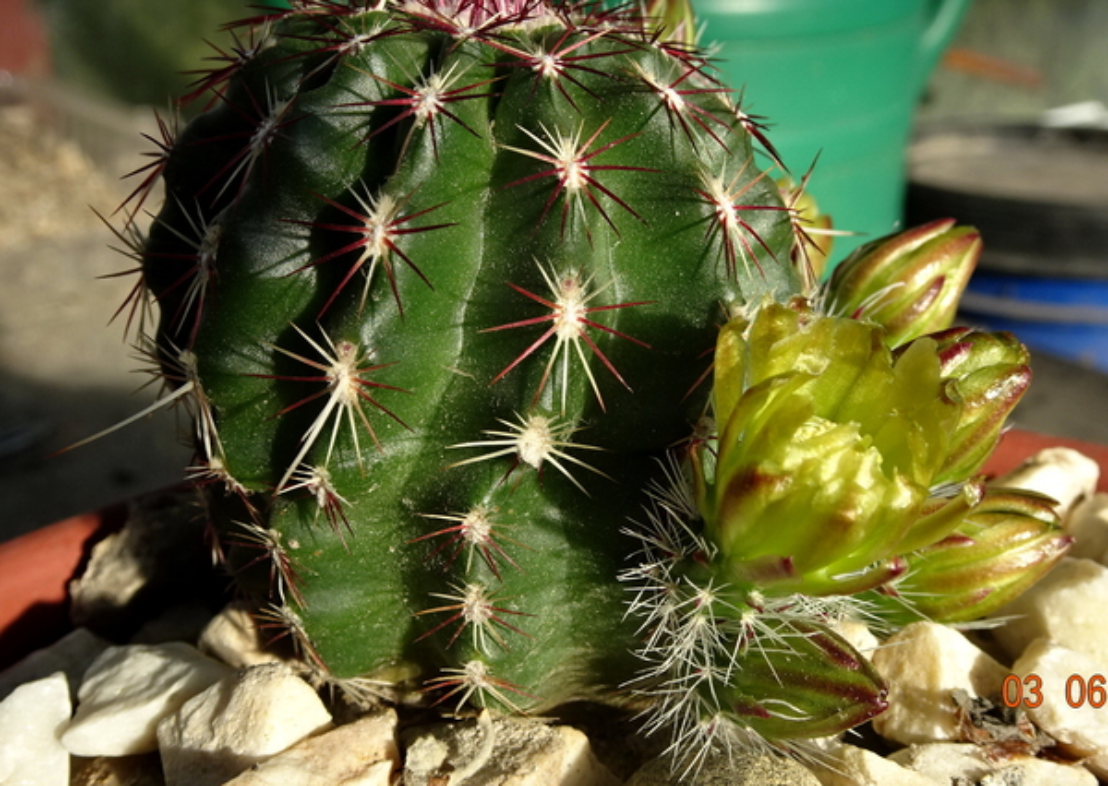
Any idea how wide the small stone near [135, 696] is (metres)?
The estimated width of the small stone near [135, 696] is 0.009 m.
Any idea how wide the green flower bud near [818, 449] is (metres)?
The estimated width of the green flower bud near [818, 449] is 0.019 m.
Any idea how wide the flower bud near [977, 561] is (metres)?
The estimated width of the flower bud near [977, 561] is 0.007 m.
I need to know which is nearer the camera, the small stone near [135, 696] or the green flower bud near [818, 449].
Looking at the small stone near [135, 696] and the green flower bud near [818, 449], what sits nearer the lens is the green flower bud.
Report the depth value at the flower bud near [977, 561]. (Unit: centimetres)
The camera is separated from the flower bud near [977, 561] by 13.0 cm.
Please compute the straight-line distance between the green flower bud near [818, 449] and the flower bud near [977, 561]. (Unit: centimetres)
A string stretched from the green flower bud near [818, 449] to the flower bud near [977, 561] would measure 2.8 cm.
